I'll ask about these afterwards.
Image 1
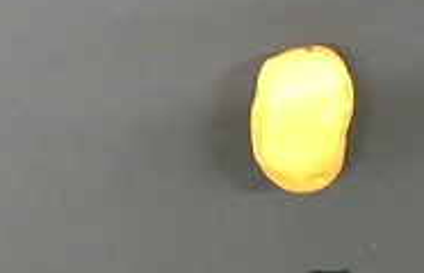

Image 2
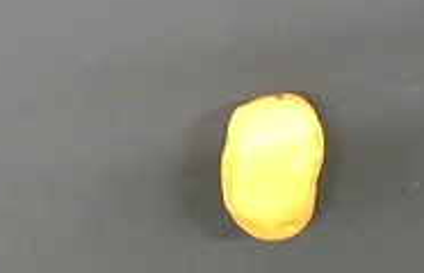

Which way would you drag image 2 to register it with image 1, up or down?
up
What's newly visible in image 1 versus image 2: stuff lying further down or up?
down
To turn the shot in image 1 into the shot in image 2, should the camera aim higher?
yes
